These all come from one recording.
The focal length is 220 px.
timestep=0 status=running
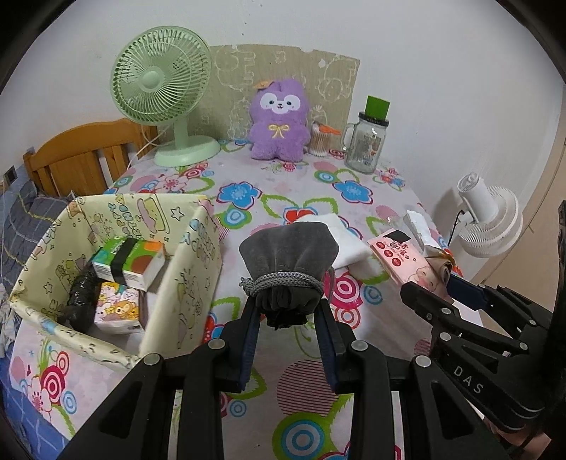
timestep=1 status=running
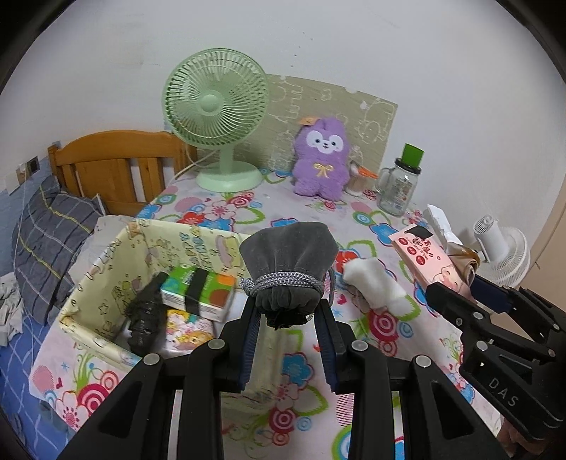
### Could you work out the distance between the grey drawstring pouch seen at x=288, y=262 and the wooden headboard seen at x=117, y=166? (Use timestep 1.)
86.2 centimeters

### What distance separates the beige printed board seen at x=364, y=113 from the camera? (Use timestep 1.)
48.3 centimeters

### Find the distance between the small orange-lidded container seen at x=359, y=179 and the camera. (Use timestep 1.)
52.4 centimeters

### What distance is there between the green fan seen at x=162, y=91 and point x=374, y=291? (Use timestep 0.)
46.6 centimeters

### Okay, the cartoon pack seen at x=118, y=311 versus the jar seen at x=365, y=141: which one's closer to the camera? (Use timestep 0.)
the cartoon pack

